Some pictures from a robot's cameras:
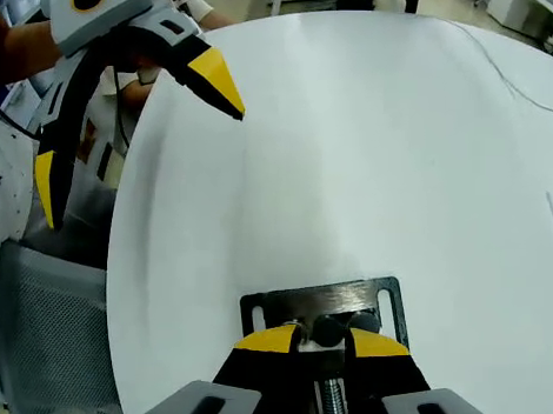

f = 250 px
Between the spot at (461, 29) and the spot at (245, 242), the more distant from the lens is the spot at (461, 29).
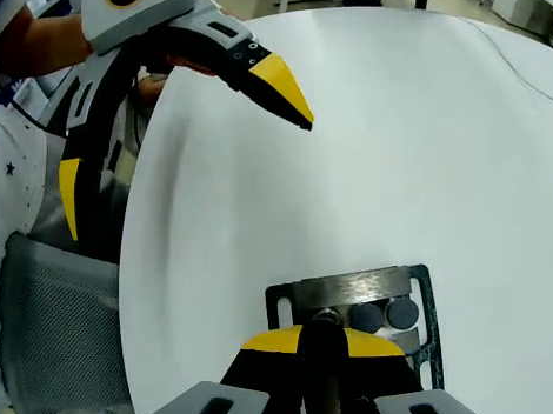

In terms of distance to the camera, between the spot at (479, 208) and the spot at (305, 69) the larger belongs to the spot at (305, 69).
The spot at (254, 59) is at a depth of 124 mm.
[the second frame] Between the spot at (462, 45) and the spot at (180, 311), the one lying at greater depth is the spot at (462, 45).
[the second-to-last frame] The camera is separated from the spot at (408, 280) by 189 mm.
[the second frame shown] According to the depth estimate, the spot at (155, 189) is 274 mm from the camera.
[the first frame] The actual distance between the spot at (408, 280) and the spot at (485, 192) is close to 139 mm.
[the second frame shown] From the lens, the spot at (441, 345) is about 152 mm away.
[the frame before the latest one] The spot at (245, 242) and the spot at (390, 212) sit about 138 mm from each other.
